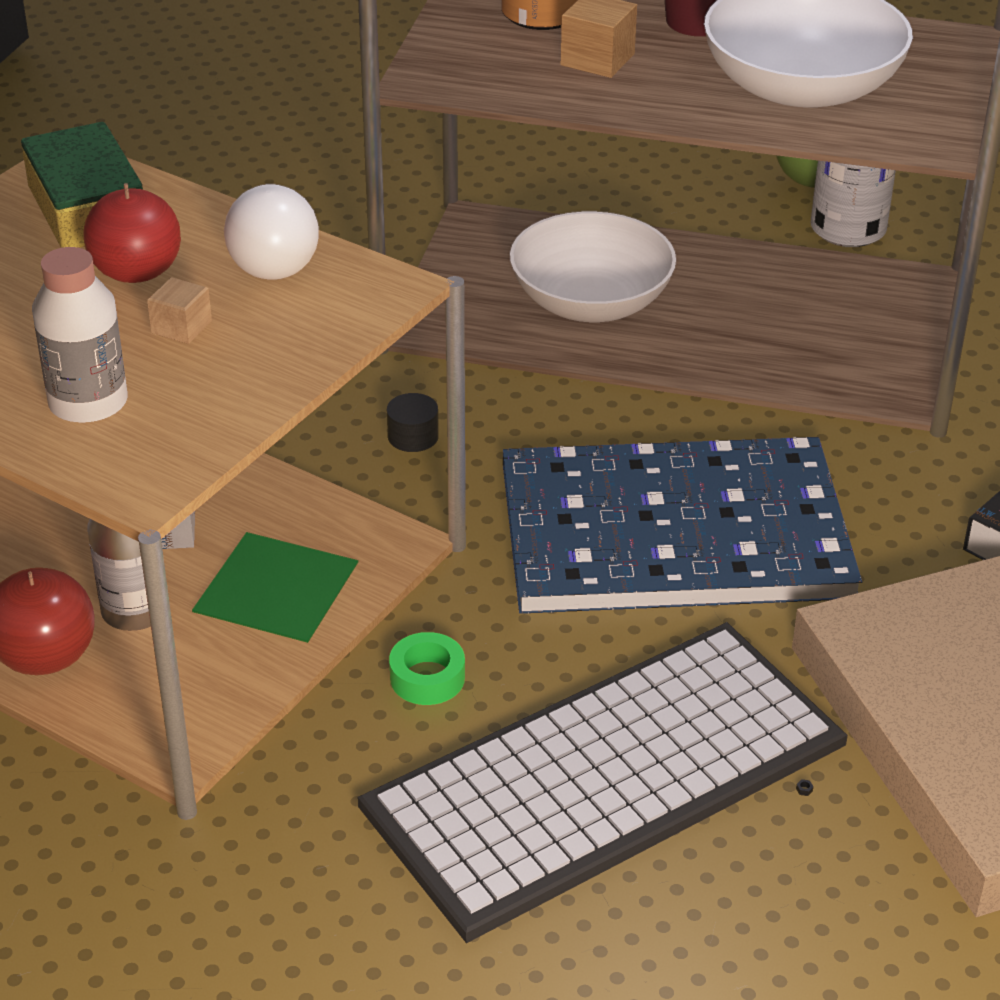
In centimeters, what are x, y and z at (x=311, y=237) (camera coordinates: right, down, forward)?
(-12.4, -17.2, 136.2)

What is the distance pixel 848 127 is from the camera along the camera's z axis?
1.546 meters

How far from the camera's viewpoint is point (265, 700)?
140.6 centimetres

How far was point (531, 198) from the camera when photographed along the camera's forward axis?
1.911 m

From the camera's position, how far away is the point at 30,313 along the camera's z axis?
135.7 centimetres

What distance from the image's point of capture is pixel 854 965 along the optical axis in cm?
125.1

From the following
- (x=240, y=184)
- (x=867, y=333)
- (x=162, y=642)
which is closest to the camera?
(x=162, y=642)

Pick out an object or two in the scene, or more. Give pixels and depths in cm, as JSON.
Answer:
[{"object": "cube", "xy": [179, 310], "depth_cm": 131.5}, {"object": "bowl", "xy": [808, 47], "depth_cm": 162.7}]

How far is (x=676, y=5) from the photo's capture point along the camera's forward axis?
1.642 m

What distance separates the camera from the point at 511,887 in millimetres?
1274

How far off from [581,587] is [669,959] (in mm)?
317

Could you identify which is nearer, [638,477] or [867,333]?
[638,477]

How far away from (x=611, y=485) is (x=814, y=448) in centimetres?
16.5

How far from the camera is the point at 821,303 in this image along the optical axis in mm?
1775

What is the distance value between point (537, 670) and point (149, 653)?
270 millimetres

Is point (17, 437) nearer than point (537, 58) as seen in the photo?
Yes

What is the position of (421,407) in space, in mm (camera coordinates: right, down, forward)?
(-61, -72, 1624)

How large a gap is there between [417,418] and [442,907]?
464 mm
